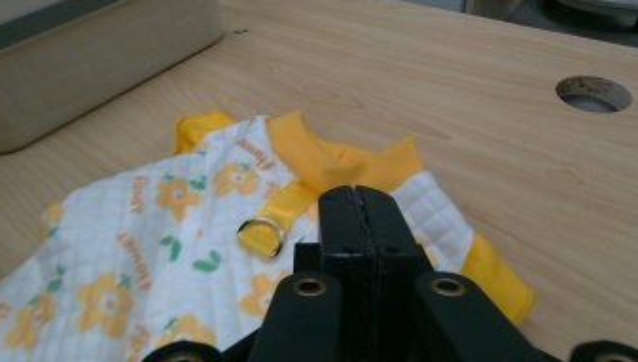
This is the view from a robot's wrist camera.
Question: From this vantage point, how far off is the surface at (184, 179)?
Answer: 25.0 cm

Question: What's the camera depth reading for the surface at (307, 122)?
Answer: 31.3 cm

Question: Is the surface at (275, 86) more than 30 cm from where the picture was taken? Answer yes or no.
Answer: Yes

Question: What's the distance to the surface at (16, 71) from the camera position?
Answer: 29.4 cm

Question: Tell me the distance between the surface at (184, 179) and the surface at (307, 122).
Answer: 10.6 cm

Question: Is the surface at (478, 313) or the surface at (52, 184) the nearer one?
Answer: The surface at (478, 313)

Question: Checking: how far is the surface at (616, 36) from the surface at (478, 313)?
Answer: 175.2 cm

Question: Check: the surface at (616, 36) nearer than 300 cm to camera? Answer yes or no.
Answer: Yes

